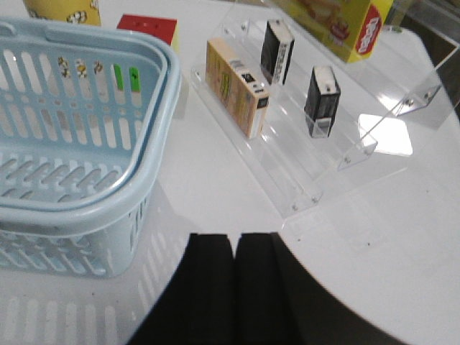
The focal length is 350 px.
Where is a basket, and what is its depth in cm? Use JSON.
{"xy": [90, 93], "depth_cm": 41.1}
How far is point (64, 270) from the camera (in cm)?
36.0
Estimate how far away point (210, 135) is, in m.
0.54
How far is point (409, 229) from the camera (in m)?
0.46
